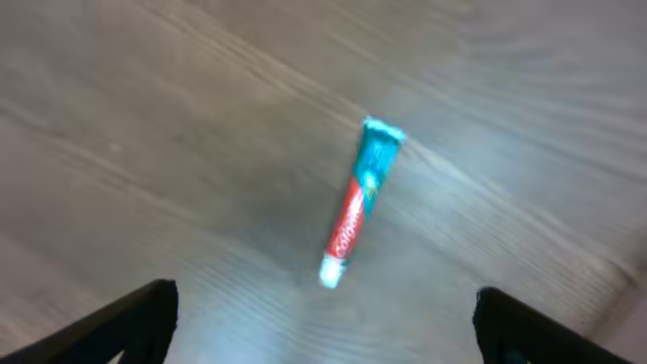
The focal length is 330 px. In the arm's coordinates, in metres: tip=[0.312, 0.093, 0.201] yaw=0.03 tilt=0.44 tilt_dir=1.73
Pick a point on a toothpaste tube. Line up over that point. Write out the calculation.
Toothpaste tube: at (356, 201)
Going straight down, the gripper lands at: (336, 216)
Error right in the picture ≈ 0.017 m
Error up in the picture ≈ 0.014 m
Picture right, in the arm's axes = (cos(yaw), sin(yaw)) = (cos(0.03), sin(0.03)) = (1.000, 0.030)
Picture up, in the arm's axes = (-sin(yaw), cos(yaw)) = (-0.030, 1.000)
Move = error right × picture right + error up × picture up = 0.017 × (1.000, 0.030) + 0.014 × (-0.030, 1.000) = (0.017, 0.015) m
New position = tip + move = (0.312, 0.093) + (0.017, 0.015) = (0.329, 0.108) m
Length of the move = √(0.017² + 0.015²) = 0.023 m
Lined up before moving (within 0.02 m)? 0.023 ≥ 0.02, so no
